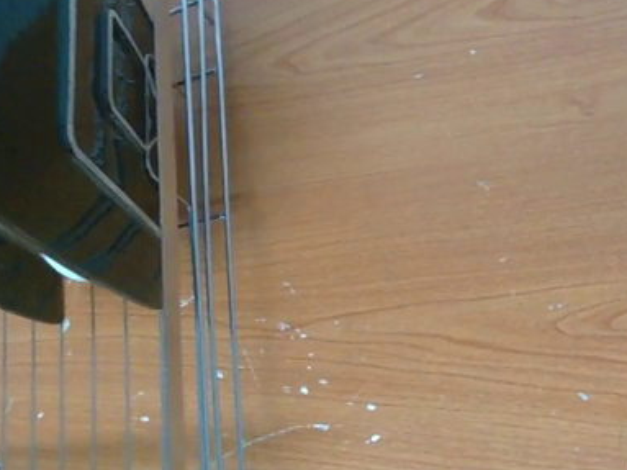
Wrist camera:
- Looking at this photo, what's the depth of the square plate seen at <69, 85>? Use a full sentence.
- Looking through the camera, the square plate seen at <69, 85> is about 26.8 centimeters away.
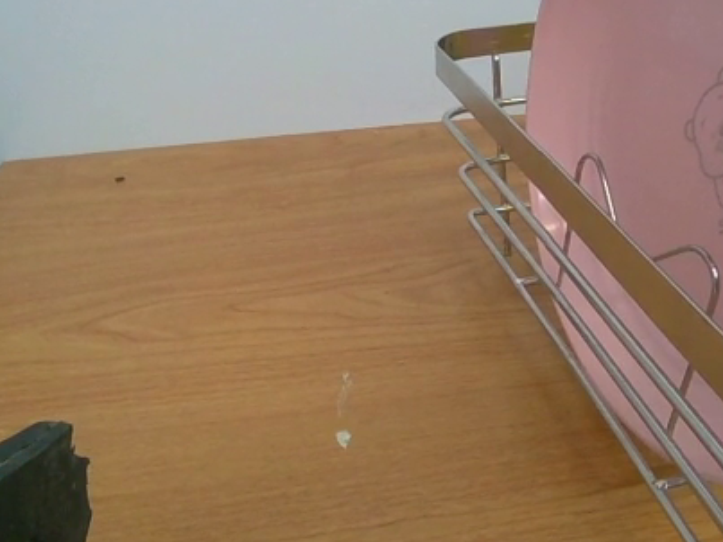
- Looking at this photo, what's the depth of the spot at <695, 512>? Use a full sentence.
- Looking through the camera, the spot at <695, 512> is about 23.1 centimeters away.
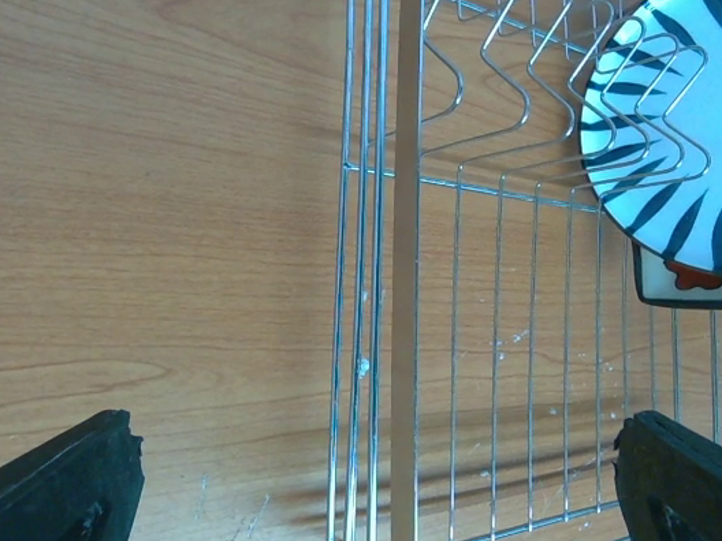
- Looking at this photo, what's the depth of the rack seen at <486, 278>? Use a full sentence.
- Looking through the camera, the rack seen at <486, 278> is about 33.4 centimeters away.
